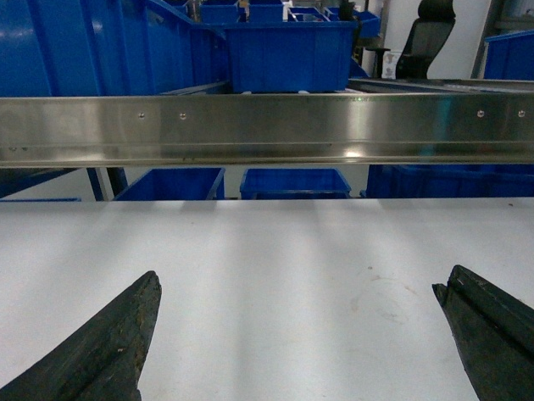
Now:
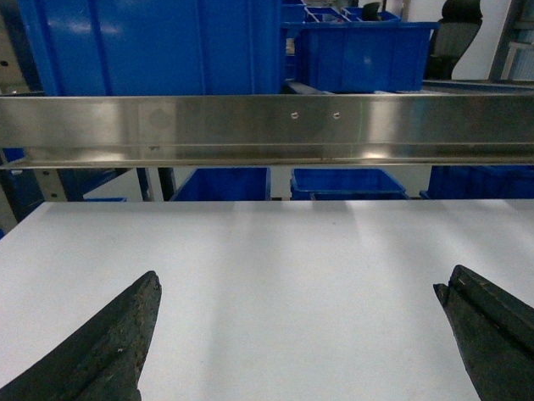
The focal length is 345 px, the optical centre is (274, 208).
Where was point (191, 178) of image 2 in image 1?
[143, 178]
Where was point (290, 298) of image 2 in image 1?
[103, 295]
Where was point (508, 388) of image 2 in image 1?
on the gripper
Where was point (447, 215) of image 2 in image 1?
[312, 214]
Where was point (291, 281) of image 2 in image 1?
[114, 279]
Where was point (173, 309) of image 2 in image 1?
out of view
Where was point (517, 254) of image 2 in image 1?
[357, 252]
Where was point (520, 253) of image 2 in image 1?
[360, 252]
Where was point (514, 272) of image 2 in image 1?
[343, 270]
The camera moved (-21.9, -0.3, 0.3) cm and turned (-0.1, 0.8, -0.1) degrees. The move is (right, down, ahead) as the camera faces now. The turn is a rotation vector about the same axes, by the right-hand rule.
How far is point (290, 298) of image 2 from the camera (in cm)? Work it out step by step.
Same point in image 1: (103, 295)
Lens distortion: small
With the camera's turn undone = (103, 295) rotated by (0.1, -0.8, 0.1) degrees = (97, 295)
Shift in x = 97 − 290 = -193 px
Pixels from centre = 97 − 274 = -177 px
Depth = (focal length × move right − pixels from centre × move ahead) ÷ shift = (345 × (-21.9) − (-177) × 0.3) ÷ (-193) = (-7555.5 − (-53.1)) ÷ (-193) = -7502.4 ÷ (-193) = 38.9 cm
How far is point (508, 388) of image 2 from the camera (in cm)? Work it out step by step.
Same point in image 1: it moves with the camera, so can't triangulate
Estimated depth ≈ 8.0 cm
